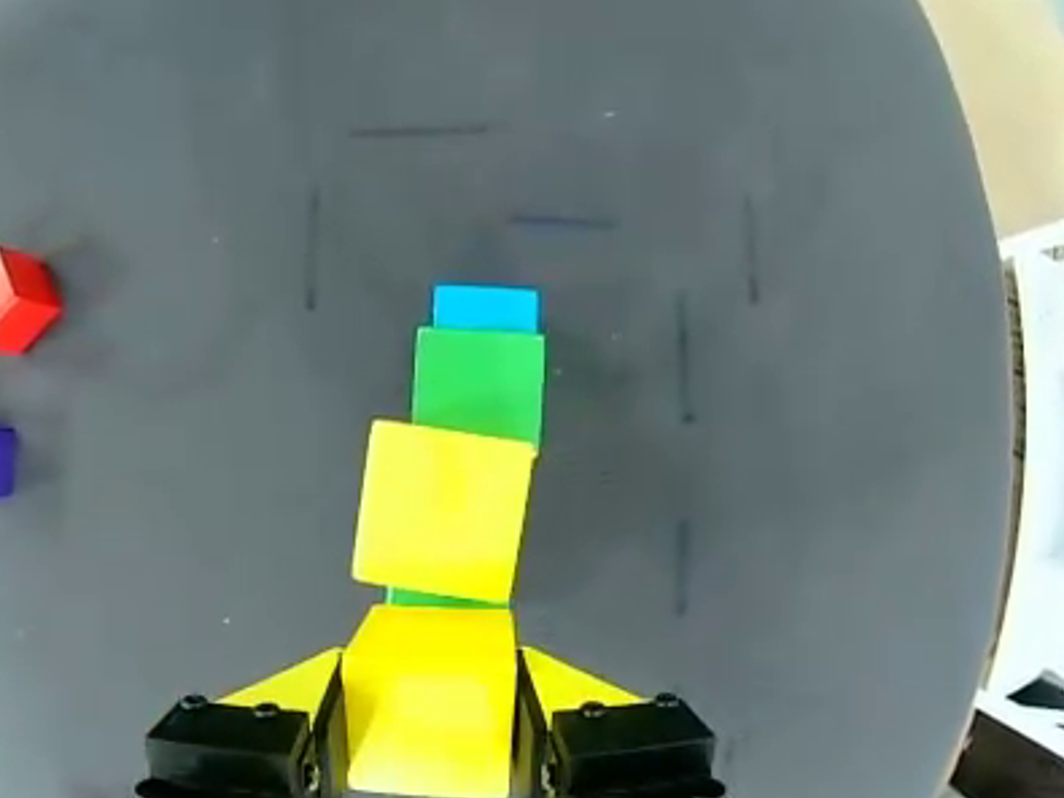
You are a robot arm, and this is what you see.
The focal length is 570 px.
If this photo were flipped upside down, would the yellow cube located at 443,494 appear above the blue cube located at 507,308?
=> Yes.
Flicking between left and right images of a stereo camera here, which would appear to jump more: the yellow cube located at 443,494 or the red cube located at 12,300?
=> The yellow cube.
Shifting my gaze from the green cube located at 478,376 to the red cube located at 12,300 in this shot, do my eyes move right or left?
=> Left.
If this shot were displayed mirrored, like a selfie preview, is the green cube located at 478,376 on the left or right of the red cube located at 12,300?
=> Left.
